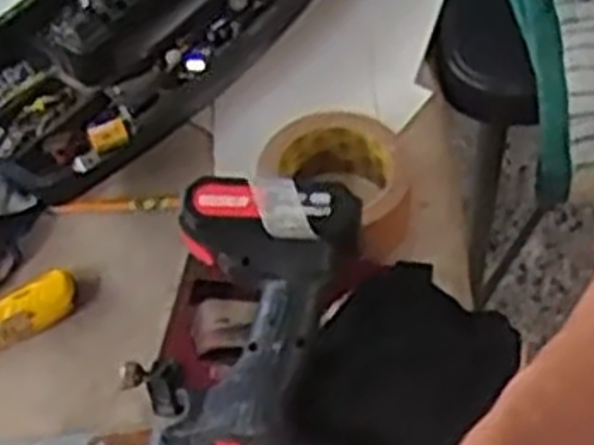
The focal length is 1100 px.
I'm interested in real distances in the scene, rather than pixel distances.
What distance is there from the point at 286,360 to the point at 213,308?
0.117m

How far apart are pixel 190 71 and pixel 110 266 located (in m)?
0.175

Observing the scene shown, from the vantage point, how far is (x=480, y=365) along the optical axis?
66.8 cm

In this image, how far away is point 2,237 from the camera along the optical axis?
30.77 inches

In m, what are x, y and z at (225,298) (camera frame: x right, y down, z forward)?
(-0.049, 0.052, 0.743)

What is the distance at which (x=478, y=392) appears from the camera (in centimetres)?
66.1

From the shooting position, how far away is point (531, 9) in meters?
0.876

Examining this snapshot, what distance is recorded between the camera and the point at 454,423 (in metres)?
0.650

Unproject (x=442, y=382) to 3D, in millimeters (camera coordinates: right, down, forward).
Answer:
(87, 96, 655)

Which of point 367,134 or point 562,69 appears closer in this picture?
point 367,134

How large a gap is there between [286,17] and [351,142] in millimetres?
157

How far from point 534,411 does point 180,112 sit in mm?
515

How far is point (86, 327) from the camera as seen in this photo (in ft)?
2.440

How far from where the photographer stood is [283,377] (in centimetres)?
63.4

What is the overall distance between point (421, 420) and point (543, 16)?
362 mm

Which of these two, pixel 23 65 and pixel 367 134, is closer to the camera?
pixel 367 134

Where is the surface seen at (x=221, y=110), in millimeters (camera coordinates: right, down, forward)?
(-57, -83, 834)

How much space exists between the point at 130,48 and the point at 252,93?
0.101 metres

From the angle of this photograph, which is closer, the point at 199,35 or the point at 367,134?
the point at 367,134

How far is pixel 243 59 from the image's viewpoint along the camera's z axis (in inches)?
34.14

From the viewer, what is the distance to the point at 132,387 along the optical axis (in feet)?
2.257
